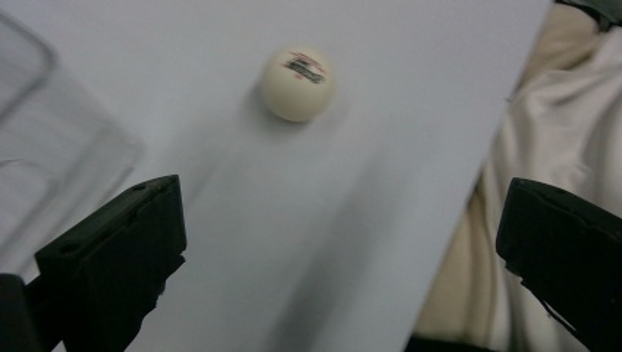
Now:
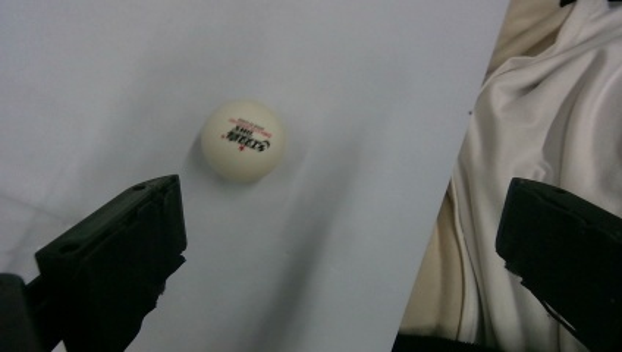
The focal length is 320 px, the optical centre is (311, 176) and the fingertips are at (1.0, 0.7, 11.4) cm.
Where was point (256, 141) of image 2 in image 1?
[313, 74]
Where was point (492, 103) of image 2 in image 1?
[528, 108]
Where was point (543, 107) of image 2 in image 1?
[581, 115]
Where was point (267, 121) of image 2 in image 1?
[324, 60]
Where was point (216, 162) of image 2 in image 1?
[272, 95]
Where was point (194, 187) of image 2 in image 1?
[246, 129]
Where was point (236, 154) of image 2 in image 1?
[293, 83]
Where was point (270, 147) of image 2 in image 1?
[324, 82]
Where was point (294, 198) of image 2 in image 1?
[334, 155]
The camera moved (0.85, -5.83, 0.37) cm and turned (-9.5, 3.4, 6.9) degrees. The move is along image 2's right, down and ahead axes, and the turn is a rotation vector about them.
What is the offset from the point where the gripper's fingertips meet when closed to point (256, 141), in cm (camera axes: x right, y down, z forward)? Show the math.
In image 1: (313, 74)
Lens distortion: small
Without the rotation = (313, 74) rotated by (9.5, -3.4, -6.9) degrees = (277, 13)
Parallax in y = 13 - 141 = -128 px
Pixels from centre = 13 - 176 = -163 px
Depth = (focal length * move down - pixels from centre * move ahead) / parallax = (320 * (-5.83) - (-163) * 0.37) / (-128) = (-1865.6 - (-60.31)) / (-128) = -1805.29 / (-128) = 14.1 cm
Right of the camera = (x - centre x) * depth / focal length = (256 - 311) * 14.1 / 320 = -2.4 cm
Down from the camera = (y - centre y) * depth / focal length = (141 - 176) * 14.1 / 320 = -1.5 cm
Offset = (right, down, depth) - fingertips = (-2.4, -1.5, 14.1) - (1.0, 0.7, 11.4) = (-3.4, -2.2, 2.7) cm
Would closing now pinch that exact spot? no
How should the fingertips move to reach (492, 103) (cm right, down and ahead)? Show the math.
In image 1: (528, 108)
Lens distortion: small
Without the rotation = (528, 108) rotated by (9.5, -3.4, -6.9) degrees = (500, 28)
Parallax in y = 28 - 103 = -75 px
Pixels from centre = 28 - 176 = -148 px
Depth = (focal length * move down - pixels from centre * move ahead) / parallax = (320 * (-5.83) - (-148) * 0.37) / (-75) = (-1865.6 - (-54.76)) / (-75) = -1810.84 / (-75) = 24.1 cm
Right of the camera ~ 13.8 cm
Down from the camera ~ -5.6 cm
Offset = (right, down, depth) - fingertips = (13.8, -5.6, 24.1) - (1.0, 0.7, 11.4) = (12.8, -6.3, 12.7) cm
Would closing now pinch that exact spot? no
